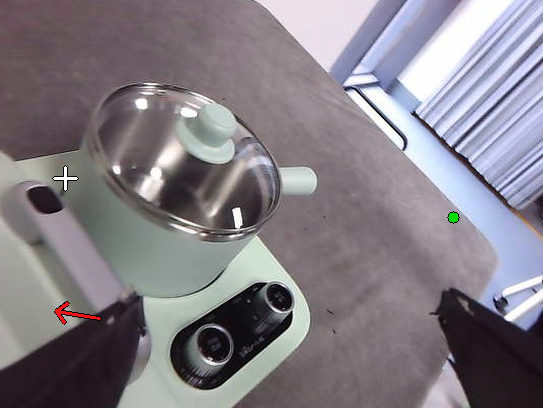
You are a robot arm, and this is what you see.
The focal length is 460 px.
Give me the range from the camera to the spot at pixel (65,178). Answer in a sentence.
The spot at pixel (65,178) is at a depth of 405 millimetres.

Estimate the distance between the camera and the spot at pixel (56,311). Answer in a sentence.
The distance between the camera and the spot at pixel (56,311) comes out to 297 millimetres.

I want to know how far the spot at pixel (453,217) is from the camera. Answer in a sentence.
The distance between the camera and the spot at pixel (453,217) comes out to 887 millimetres.

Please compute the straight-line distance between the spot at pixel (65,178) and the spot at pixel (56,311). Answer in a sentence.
The spot at pixel (65,178) and the spot at pixel (56,311) sit about 146 millimetres from each other.

